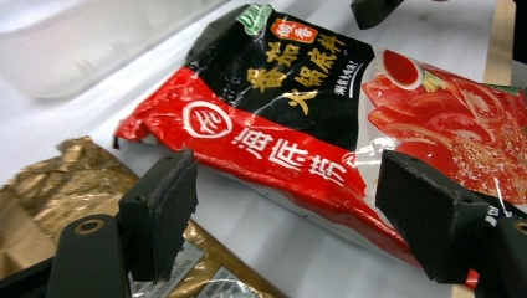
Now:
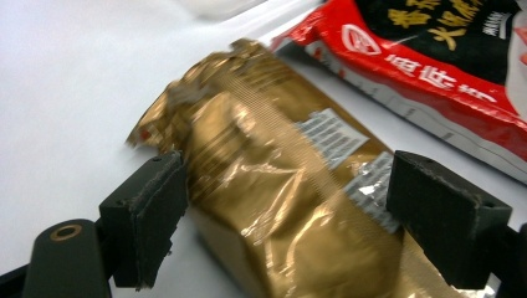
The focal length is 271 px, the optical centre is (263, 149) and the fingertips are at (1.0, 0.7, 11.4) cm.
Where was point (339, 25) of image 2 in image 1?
[179, 108]
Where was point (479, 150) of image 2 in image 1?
[334, 229]
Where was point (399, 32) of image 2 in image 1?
[255, 99]
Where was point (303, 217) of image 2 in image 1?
out of view
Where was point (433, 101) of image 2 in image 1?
[276, 190]
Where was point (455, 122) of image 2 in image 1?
[303, 207]
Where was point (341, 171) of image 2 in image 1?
out of view
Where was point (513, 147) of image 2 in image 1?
[358, 228]
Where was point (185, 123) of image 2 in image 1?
out of view
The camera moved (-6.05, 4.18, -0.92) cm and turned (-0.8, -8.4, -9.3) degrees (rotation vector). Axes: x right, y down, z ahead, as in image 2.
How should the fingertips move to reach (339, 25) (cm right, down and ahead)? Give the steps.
In image 1: (179, 108)
Lens distortion: small
With the camera's turn undone = (179, 108) rotated by (0.8, 8.4, 9.3) degrees = (228, 96)
Parallax in x = 228 - 339 = -111 px
Pixels from centre = 228 - 263 = -35 px
Depth = (focal length * move right - pixels from centre * move ahead) / parallax = (271 * (-6.05) - (-35) * (-0.92)) / (-111) = (-1639.55 - 32.2) / (-111) = -1671.75 / (-111) = 15.1 cm
Right of the camera = (x - centre x) * depth / focal length = (339 - 263) * 15.1 / 271 = 4.2 cm
Down from the camera = (y - centre y) * depth / focal length = (25 - 149) * 15.1 / 271 = -6.9 cm
From the fingertips = (right, down, depth) - fingertips = (4.2, -6.9, 15.1) - (1.0, 0.7, 11.4) = (3.2, -7.6, 3.7) cm
Between the fingers? no
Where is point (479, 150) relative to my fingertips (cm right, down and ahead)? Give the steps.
In image 1: (334, 229)
Lens distortion: small
With the camera's turn undone = (334, 229) rotated by (0.8, 8.4, 9.3) degrees = (363, 243)
Parallax in x = 363 - 479 = -116 px
Pixels from centre = 363 - 263 = 100 px
Depth = (focal length * move right - pixels from centre * move ahead) / parallax = (271 * (-6.05) - 100 * (-0.92)) / (-116) = (-1639.55 - (-92)) / (-116) = -1547.55 / (-116) = 13.3 cm
Right of the camera = (x - centre x) * depth / focal length = (479 - 263) * 13.3 / 271 = 10.6 cm
Down from the camera = (y - centre y) * depth / focal length = (150 - 149) * 13.3 / 271 = 0.0 cm
From the fingertips = (right, down, depth) - fingertips = (10.6, 0.0, 13.3) - (1.0, 0.7, 11.4) = (9.6, -0.7, 1.9) cm
Between the fingers? no
